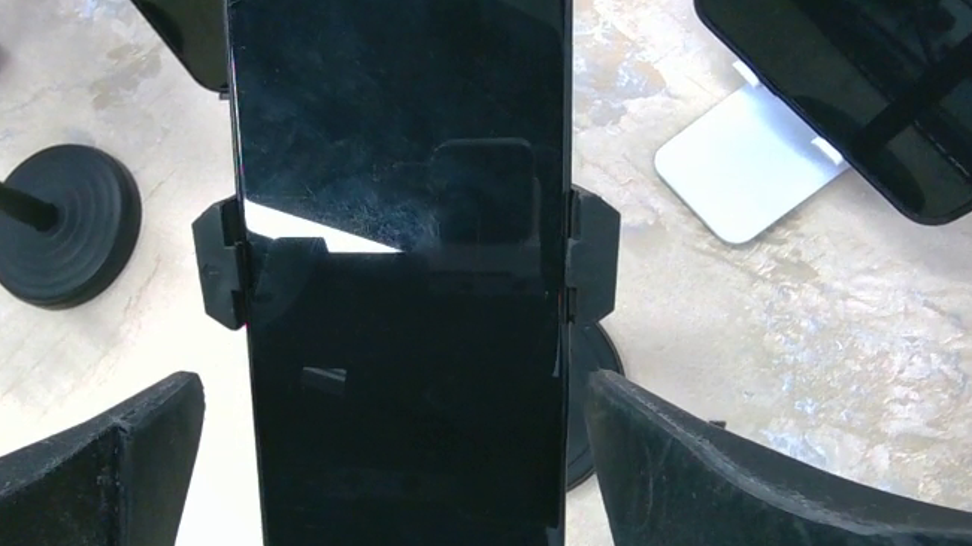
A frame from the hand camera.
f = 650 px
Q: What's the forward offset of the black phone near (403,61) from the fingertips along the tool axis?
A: 0.04 m in the pointing direction.
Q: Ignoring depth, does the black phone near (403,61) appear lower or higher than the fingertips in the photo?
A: The black phone near (403,61) is higher in the photo.
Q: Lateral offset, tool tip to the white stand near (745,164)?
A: Best guess: 0.18 m right.
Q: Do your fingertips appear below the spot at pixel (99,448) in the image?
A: No.
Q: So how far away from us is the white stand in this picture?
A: About 0.33 m from the camera.
